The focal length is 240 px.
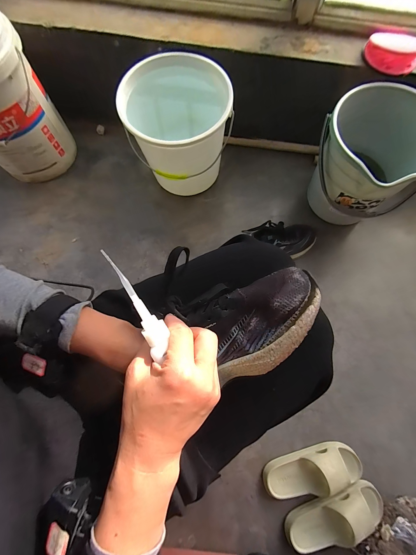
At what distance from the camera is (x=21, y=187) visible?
0.912 metres

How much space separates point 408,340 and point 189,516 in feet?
2.587

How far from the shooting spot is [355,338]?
683 millimetres

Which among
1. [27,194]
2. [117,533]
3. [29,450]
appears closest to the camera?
[117,533]

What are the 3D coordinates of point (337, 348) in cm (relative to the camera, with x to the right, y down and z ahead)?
(40.2, 22.4, 68.4)

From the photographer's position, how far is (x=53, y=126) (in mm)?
798

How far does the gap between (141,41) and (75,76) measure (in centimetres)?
25.3

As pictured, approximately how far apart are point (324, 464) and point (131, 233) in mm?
879

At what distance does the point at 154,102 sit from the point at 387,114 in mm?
745

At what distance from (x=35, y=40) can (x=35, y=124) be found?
9.20 inches

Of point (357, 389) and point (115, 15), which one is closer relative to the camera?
point (357, 389)

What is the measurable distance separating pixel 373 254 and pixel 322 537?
816 millimetres

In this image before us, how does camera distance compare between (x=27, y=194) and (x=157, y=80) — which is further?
(x=27, y=194)

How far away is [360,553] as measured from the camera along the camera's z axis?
0.500 m

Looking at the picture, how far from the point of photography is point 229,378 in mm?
266

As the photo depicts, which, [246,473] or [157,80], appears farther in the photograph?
[157,80]

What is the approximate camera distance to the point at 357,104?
669 mm

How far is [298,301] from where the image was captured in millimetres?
230

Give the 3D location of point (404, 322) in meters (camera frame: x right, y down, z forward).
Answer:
(0.613, 0.144, 0.690)

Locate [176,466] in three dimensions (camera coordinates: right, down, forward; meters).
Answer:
(-0.026, 0.162, 0.190)

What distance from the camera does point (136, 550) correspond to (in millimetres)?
161

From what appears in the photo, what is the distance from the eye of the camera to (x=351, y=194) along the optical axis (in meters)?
0.651

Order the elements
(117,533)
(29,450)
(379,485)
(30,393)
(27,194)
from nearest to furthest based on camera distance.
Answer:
(117,533) → (29,450) → (30,393) → (379,485) → (27,194)
